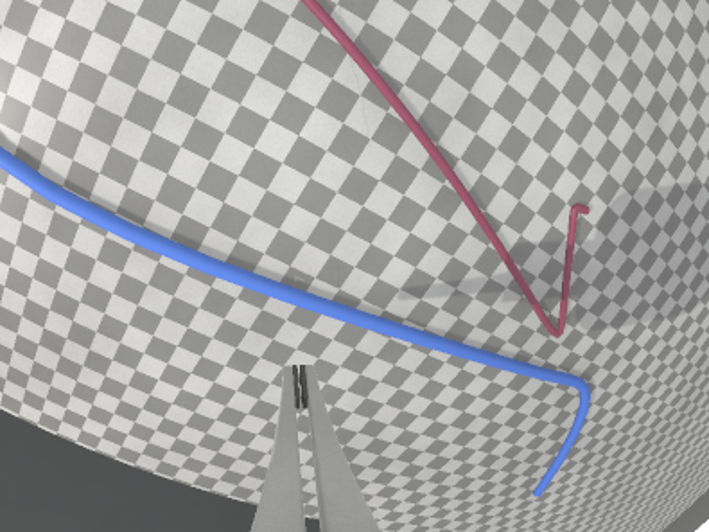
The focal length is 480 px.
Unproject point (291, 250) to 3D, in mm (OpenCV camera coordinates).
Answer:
(-23, -5, 171)

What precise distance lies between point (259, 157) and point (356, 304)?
0.229ft

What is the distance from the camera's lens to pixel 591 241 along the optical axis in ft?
0.647

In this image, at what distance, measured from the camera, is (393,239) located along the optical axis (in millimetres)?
177

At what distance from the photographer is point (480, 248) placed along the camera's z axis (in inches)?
7.33

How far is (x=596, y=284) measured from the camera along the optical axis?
0.210 m

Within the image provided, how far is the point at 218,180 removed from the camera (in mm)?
153

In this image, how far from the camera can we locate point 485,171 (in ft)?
0.560

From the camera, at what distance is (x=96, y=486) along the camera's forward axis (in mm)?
452

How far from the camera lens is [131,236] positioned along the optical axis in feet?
0.491

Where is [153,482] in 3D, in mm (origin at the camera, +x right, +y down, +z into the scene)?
(-235, 272, 510)

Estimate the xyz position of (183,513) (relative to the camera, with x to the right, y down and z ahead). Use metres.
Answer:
(-0.193, 0.305, 0.501)

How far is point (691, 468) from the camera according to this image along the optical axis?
36.6 cm

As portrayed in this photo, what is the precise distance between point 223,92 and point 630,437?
1.109 feet
